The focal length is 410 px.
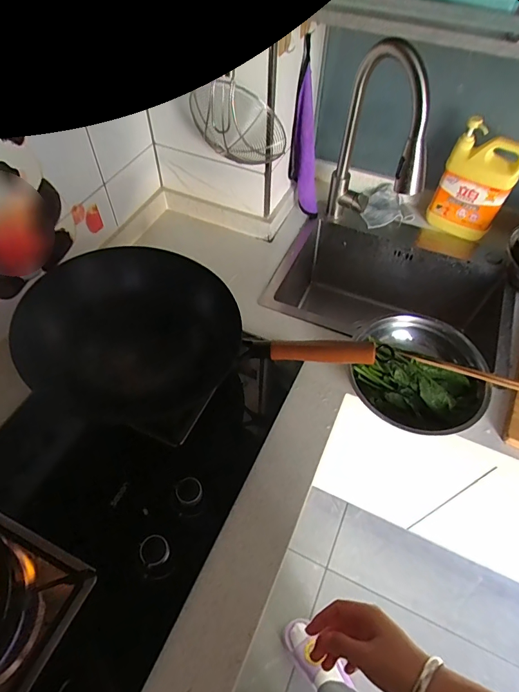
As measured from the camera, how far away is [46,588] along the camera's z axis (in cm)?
55.5

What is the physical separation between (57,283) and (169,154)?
478 millimetres

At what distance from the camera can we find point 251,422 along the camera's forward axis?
2.794ft

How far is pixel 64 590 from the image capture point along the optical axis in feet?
1.82

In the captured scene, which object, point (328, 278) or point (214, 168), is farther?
point (328, 278)

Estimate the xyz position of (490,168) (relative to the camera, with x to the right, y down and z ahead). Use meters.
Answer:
(0.492, -0.377, 0.864)

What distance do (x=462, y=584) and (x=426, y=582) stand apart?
0.350ft

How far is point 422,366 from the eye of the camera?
29.86 inches

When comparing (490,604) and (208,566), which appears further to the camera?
(490,604)

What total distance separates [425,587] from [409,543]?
12.6cm

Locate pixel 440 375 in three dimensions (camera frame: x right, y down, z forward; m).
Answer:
(0.333, 0.055, 0.749)

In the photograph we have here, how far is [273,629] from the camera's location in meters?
1.18

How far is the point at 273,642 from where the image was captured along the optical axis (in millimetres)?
1160

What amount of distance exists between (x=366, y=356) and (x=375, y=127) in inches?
31.19

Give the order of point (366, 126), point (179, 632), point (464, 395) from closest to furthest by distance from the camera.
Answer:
point (179, 632)
point (464, 395)
point (366, 126)

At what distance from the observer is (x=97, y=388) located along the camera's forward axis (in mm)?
654

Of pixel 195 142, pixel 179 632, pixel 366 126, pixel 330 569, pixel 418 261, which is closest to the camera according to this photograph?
pixel 179 632

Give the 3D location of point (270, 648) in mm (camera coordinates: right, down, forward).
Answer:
(32, 859, 1156)

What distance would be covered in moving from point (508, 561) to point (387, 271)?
2.837ft

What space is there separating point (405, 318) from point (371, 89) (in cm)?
67.9

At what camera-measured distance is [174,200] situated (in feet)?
3.40

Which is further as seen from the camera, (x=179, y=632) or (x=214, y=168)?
(x=214, y=168)

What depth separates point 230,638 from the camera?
53.8 cm
